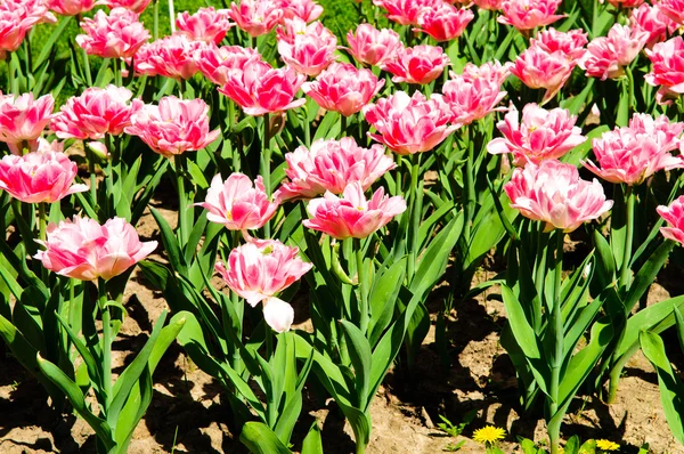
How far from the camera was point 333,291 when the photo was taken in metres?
2.33

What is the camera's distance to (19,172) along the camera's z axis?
2.12 m

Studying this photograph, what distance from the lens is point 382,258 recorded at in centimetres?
274

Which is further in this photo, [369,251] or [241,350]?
[369,251]

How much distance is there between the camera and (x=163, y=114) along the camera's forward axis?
250cm

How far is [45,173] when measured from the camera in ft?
6.96

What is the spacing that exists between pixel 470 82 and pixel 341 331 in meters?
0.88

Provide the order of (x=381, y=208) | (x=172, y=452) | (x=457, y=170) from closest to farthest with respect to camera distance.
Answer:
(x=381, y=208)
(x=172, y=452)
(x=457, y=170)

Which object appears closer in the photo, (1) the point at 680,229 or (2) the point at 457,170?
(1) the point at 680,229

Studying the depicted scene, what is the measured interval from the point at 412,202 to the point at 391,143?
244 mm

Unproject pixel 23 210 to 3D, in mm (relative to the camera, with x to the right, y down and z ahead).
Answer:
(-932, -48, 2750)

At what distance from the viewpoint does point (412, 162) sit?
8.11 ft

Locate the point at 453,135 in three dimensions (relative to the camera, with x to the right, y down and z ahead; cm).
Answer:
(40, -33, 339)

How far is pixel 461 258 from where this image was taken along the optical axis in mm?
2947

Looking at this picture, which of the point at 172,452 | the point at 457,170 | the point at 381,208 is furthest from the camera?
the point at 457,170

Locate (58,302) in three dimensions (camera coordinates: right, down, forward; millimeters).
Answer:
(-716, 192, 2377)

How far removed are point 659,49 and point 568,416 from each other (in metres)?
1.18

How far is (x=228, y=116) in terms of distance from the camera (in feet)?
10.4

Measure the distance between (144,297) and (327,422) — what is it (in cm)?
91

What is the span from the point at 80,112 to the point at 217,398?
2.89ft

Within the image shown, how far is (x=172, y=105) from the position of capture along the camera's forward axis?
249cm

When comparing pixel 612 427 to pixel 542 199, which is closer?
pixel 542 199

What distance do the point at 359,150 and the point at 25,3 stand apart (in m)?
1.88
